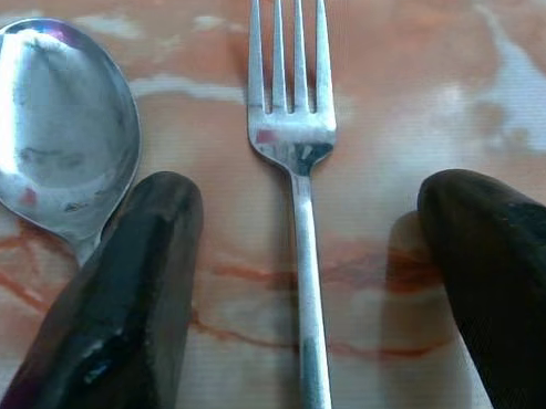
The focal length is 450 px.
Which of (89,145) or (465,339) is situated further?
(89,145)

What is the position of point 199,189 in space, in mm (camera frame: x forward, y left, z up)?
(109, 18, 4)

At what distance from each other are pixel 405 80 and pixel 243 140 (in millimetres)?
52

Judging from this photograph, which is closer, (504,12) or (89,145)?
(89,145)

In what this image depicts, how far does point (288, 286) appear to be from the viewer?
99mm

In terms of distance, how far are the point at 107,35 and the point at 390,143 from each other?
9.2 centimetres

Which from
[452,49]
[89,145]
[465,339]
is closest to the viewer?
[465,339]

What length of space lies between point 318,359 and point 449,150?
65mm

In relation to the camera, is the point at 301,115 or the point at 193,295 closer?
the point at 193,295

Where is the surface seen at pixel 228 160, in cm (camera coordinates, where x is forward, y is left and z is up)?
(11.3, 1.2, 1.1)

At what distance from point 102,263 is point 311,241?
0.051m

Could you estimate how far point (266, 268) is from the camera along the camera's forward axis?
0.330ft

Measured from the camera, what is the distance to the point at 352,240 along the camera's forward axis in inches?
4.12

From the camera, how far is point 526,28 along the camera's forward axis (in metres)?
0.143

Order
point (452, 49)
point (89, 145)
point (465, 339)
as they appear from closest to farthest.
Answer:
point (465, 339) → point (89, 145) → point (452, 49)

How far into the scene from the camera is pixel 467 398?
90 mm

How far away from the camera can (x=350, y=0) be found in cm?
14.6

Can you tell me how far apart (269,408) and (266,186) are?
0.162 feet

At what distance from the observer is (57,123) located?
0.359 ft

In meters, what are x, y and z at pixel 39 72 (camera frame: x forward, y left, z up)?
(0.111, 0.061, 0.035)

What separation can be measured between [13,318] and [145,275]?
0.050 metres

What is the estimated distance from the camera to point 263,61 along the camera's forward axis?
13.1cm

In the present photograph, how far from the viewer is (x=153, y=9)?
5.58 inches
